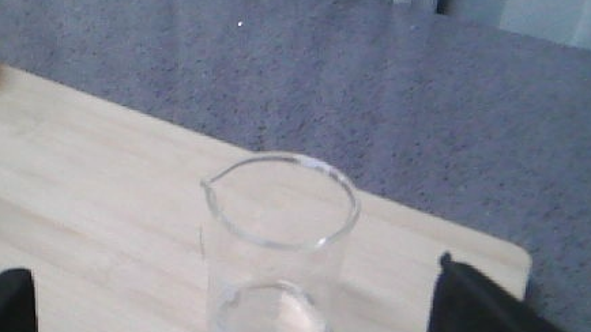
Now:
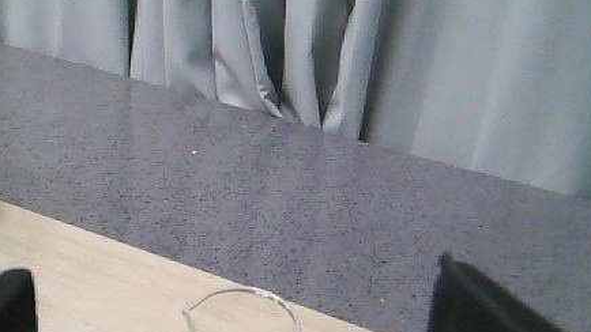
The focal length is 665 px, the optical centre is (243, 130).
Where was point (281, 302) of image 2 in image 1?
[332, 173]
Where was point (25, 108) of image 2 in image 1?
out of view
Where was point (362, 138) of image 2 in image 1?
[441, 10]
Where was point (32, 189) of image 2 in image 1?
[51, 59]
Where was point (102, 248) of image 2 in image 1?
[123, 120]
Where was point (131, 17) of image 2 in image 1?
out of view
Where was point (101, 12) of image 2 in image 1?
out of view
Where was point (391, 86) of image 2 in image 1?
out of view
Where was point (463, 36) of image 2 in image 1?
out of view
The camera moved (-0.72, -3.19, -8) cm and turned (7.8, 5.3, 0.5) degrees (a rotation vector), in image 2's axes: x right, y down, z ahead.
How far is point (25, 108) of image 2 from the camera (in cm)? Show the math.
Same point in image 1: out of view, so can't triangulate
Depth by eye ≈ 67.0 cm
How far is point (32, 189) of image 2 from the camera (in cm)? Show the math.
Same point in image 1: (51, 59)
Lens distortion: small
With the camera's turn undone = (51, 59) rotated by (-7.8, -5.3, -0.5) degrees = (-17, 151)
Parallax in x = -17 − 32 = -49 px
Pixels from centre = -17 − 243 = -260 px
Depth = (focal length × move right − pixels from centre × move ahead) / parallax = (665 × (-0.72) − (-260) × (-8)) / (-49) = (-478.8 − 2080) / (-49) = -2558.8 / (-49) = 52.2 cm
